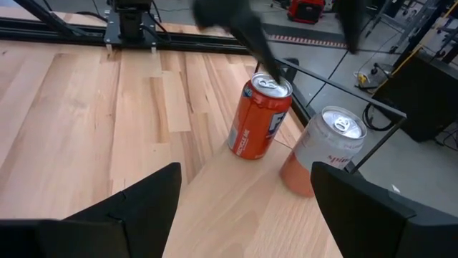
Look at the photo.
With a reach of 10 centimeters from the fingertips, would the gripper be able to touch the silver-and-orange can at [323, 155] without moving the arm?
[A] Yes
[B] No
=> B
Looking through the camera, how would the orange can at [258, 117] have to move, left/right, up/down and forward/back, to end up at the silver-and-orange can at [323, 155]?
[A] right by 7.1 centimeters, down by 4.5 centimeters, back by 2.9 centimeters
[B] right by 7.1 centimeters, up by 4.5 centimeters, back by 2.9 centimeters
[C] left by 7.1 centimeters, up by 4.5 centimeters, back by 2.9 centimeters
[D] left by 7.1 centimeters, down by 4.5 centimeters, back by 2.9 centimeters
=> A
